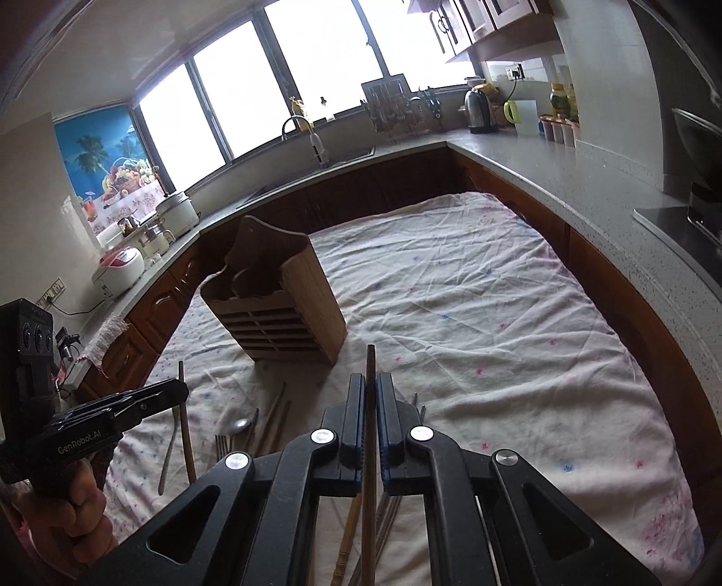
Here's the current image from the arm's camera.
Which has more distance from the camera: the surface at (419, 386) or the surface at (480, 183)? surface at (480, 183)
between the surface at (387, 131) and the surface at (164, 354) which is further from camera surface at (387, 131)
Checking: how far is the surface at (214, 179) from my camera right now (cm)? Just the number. 174.7
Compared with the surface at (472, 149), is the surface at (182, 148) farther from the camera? Yes
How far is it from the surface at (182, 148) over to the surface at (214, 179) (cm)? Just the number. 52.1
